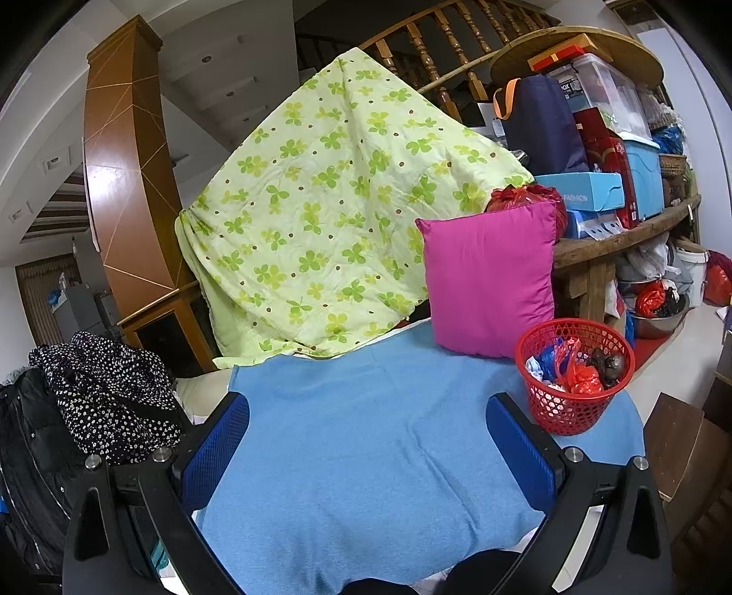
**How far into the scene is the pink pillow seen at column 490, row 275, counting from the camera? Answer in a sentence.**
From where the picture was taken, the pink pillow seen at column 490, row 275 is about 58.4cm away.

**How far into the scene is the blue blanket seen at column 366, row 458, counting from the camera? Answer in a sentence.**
From where the picture was taken, the blue blanket seen at column 366, row 458 is about 51.1cm away.

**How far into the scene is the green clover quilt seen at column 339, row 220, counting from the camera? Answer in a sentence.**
From where the picture was taken, the green clover quilt seen at column 339, row 220 is about 118.9cm away.

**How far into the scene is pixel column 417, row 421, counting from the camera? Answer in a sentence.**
From where the picture was taken, pixel column 417, row 421 is about 56.8cm away.

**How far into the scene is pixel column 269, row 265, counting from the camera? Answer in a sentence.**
From where the picture was taken, pixel column 269, row 265 is about 117.0cm away.

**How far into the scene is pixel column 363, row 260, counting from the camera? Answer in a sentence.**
From where the picture was taken, pixel column 363, row 260 is about 121.3cm away.

